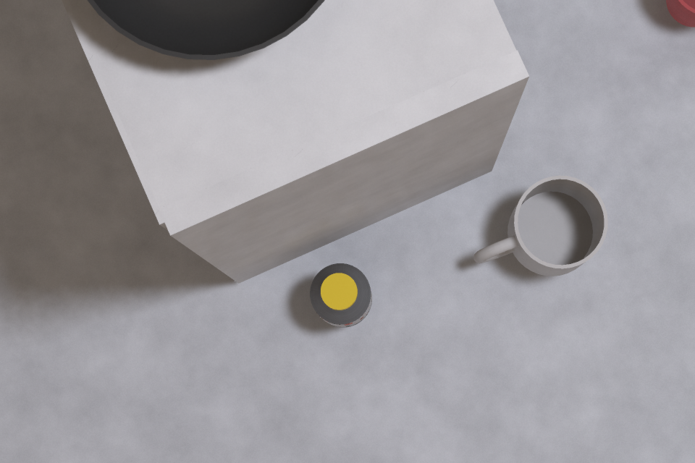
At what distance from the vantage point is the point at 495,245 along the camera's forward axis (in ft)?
5.198

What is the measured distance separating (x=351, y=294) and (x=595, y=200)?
0.219 metres

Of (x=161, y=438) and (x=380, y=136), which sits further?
(x=161, y=438)

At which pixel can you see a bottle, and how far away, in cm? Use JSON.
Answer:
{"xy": [341, 295], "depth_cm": 155.5}

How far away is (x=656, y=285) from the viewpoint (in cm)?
166.2

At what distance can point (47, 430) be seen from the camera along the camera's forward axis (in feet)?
5.467

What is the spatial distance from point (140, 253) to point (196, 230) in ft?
1.568

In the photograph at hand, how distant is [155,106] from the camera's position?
118.6cm

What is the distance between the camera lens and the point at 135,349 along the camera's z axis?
1670mm

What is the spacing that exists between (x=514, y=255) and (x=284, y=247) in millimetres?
231

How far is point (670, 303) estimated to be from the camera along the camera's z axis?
1.660 metres

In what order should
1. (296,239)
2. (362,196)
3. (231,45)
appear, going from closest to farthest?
(231,45) → (362,196) → (296,239)

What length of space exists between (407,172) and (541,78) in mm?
320

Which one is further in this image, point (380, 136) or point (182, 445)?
point (182, 445)

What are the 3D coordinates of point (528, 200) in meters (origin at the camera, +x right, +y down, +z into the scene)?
(0.159, -0.028, 1.668)

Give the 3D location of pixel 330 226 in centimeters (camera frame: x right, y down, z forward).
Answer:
(-1.4, -0.4, 154.1)

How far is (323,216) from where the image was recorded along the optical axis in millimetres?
1446

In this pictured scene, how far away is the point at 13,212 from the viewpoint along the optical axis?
1.684 m
